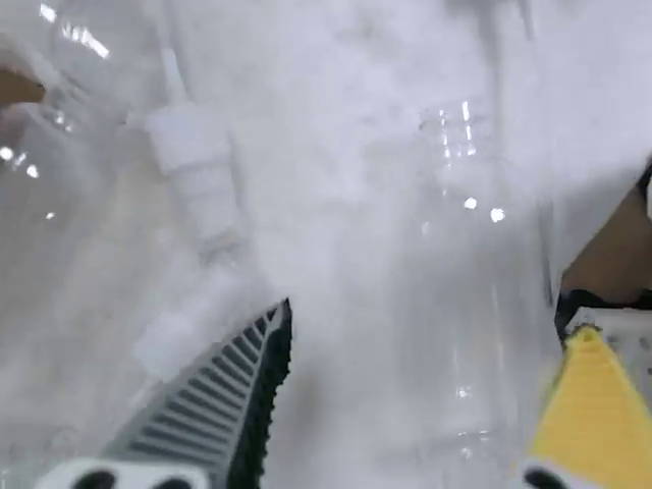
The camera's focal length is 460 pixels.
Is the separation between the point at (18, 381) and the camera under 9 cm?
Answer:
no
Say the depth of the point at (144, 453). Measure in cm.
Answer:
7.7 cm
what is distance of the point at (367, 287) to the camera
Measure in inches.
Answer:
6.0 in
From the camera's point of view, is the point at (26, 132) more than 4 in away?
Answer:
yes
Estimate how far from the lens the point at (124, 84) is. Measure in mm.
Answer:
147 mm
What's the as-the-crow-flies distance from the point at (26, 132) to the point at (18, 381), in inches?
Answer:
3.2 in
